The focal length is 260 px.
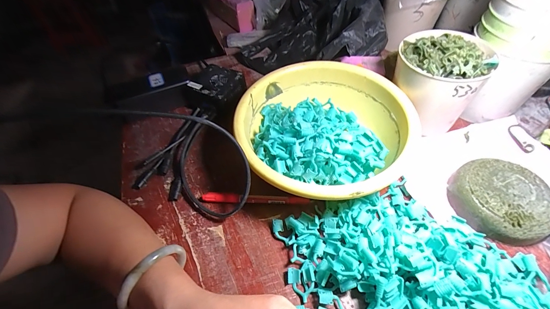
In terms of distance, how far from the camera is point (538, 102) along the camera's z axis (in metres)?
0.432

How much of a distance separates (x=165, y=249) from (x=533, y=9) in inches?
18.35

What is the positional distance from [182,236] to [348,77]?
0.325 meters

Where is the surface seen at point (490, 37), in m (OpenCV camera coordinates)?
(0.279, -0.153, 0.337)

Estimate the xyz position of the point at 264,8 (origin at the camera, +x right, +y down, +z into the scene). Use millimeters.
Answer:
(-26, -354, 634)

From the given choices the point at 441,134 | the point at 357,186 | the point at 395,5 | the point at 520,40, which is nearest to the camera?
the point at 357,186

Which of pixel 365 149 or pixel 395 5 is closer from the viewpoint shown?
pixel 365 149

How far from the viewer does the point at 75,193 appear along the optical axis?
292mm

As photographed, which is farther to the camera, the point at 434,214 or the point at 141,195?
the point at 141,195

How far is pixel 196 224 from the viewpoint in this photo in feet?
1.106

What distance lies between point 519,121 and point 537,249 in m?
0.218

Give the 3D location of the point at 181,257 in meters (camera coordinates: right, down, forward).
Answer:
(-0.098, 0.107, 0.272)

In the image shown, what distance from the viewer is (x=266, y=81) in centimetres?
38.7

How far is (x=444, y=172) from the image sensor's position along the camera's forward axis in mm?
363

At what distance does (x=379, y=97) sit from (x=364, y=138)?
0.099m

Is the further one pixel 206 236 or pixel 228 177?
pixel 228 177

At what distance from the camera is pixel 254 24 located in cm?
64.2

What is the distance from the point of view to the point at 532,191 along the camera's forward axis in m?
0.299

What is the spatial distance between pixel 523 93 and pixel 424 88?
0.149 meters

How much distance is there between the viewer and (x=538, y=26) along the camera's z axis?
0.958ft

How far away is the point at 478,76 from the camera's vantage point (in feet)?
0.996

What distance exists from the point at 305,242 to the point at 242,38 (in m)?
0.511

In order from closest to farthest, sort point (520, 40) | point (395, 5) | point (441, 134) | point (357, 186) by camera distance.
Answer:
point (357, 186)
point (520, 40)
point (441, 134)
point (395, 5)
